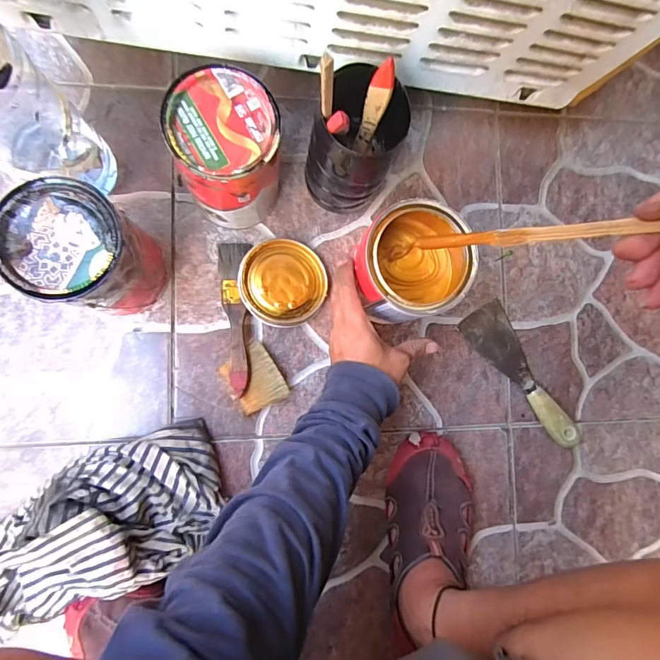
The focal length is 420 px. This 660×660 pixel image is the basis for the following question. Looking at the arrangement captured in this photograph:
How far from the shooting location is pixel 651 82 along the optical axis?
0.575 meters

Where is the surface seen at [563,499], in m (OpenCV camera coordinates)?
(0.293, 0.212, 0.524)

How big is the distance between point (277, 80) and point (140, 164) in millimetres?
187

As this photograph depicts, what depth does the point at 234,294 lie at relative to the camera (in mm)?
468

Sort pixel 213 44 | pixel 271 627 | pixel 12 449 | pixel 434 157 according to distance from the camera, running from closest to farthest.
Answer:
pixel 271 627 < pixel 213 44 < pixel 12 449 < pixel 434 157

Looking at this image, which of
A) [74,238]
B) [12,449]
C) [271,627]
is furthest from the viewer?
[12,449]

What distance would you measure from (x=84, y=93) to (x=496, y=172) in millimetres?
507

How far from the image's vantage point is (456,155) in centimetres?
52.7

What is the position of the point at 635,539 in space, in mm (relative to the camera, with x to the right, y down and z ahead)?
(389, 266, 532)

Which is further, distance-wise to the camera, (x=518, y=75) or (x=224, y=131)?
(x=518, y=75)

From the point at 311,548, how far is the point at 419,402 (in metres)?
0.269

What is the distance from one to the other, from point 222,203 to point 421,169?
0.823 ft

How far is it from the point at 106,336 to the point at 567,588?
47.6cm

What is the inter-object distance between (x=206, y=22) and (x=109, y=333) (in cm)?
32.0

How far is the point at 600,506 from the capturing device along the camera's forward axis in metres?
0.530

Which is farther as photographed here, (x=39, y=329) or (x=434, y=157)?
(x=434, y=157)

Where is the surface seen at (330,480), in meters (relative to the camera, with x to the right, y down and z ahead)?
(0.000, 0.109, 0.305)

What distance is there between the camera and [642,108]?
0.575 m

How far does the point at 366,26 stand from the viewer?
1.185 feet

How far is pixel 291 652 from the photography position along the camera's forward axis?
22.9 centimetres

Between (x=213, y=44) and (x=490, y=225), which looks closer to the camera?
(x=213, y=44)

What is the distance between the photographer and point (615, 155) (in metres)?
0.566

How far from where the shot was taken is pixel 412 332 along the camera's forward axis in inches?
19.97
